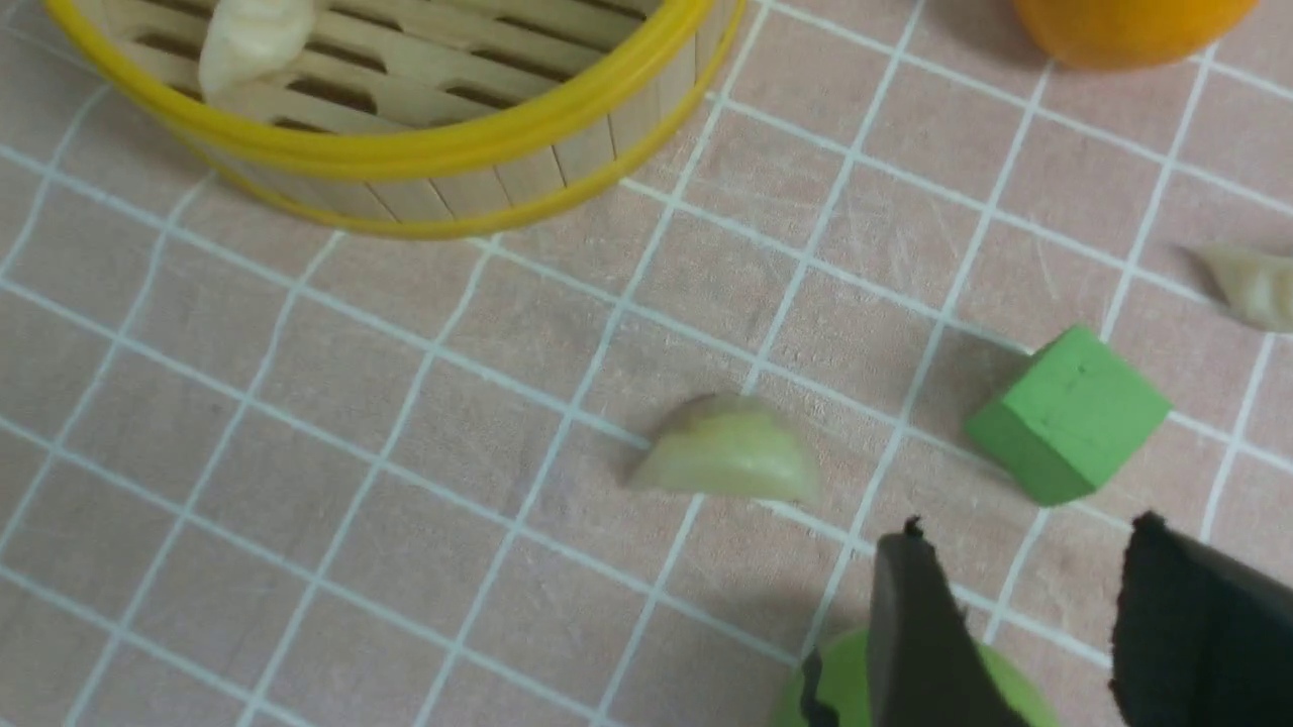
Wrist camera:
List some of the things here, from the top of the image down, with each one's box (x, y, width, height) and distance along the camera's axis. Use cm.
1. yellow steamer basket: [45, 0, 700, 238]; 28.3 cm
2. green cube: [964, 326, 208, 181]; 25.7 cm
3. toy dumpling: [629, 394, 190, 111]; 26.7 cm

